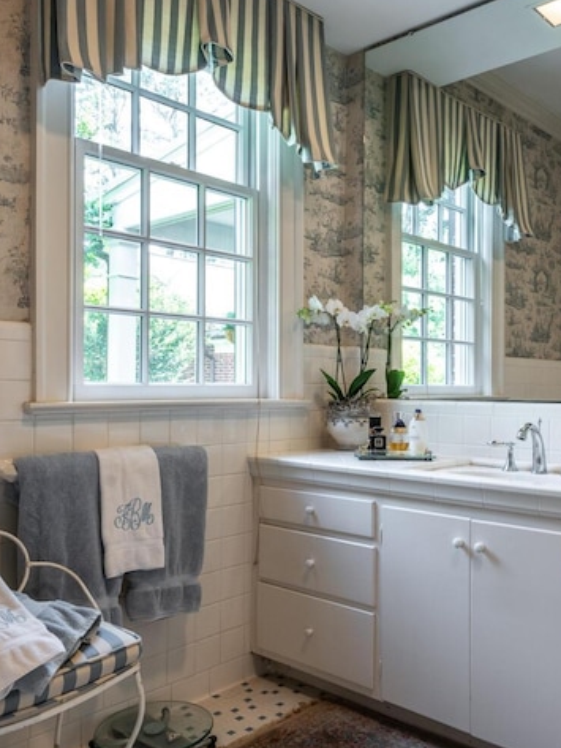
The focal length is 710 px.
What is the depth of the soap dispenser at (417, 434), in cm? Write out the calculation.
Edges: (418, 408), (419, 455)
Actual size ≈ 18.0 cm
Size in pixels = √((419 - 418)² + (455 - 408)²) = 47 px
Depth = focal length × actual size / size in pixels = 710 × 18.0 / 47 = 271.9 cm
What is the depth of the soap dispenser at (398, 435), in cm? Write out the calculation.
Edges: (397, 412), (397, 454)
Actual size ≈ 16.1 cm
Size in pixels = 454 - 412 = 42 px
Depth = focal length × actual size / size in pixels = 710 × 16.1 / 42 = 272.2 cm
